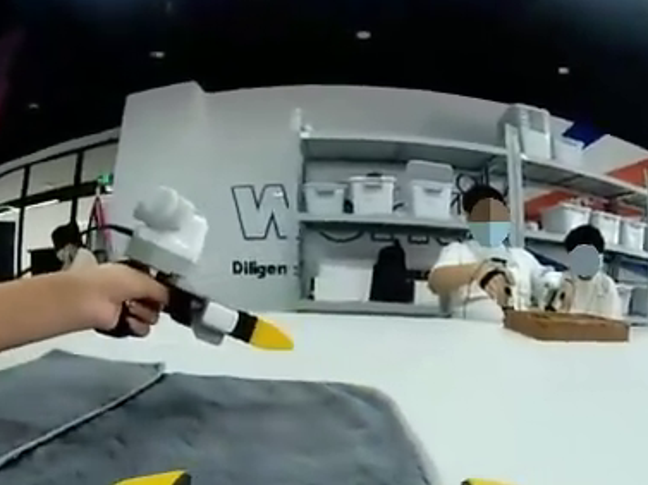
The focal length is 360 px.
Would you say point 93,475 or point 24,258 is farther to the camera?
point 24,258

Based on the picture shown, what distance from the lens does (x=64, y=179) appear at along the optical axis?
3.597 metres

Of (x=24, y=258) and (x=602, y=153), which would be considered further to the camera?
(x=24, y=258)

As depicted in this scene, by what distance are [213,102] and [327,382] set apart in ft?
10.542

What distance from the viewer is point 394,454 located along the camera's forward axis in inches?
8.54

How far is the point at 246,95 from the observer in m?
3.087

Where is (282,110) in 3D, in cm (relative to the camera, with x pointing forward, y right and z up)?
(306.3, -34.9, 117.8)

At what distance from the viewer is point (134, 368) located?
1.270 feet

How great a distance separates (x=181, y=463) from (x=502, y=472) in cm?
23.0

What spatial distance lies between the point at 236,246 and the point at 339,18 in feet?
6.461

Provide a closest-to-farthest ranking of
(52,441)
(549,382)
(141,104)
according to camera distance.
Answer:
(52,441), (549,382), (141,104)

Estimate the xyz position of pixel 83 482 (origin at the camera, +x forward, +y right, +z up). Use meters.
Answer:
(0.150, -0.151, -0.139)

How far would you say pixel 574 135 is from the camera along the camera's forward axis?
299.0 centimetres

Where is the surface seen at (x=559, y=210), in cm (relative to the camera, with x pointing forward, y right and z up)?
(238.6, 180.0, 33.4)

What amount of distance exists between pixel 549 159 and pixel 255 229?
7.898ft

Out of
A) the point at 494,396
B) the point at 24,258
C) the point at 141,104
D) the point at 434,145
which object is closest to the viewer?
the point at 494,396

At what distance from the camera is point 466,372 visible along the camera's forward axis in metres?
0.485

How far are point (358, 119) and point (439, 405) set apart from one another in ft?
9.727

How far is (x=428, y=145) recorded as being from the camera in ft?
7.856

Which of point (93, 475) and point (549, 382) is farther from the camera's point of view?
point (549, 382)

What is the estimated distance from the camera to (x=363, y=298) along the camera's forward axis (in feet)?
8.179

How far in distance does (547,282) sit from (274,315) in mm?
976

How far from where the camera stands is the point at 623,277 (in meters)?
2.658
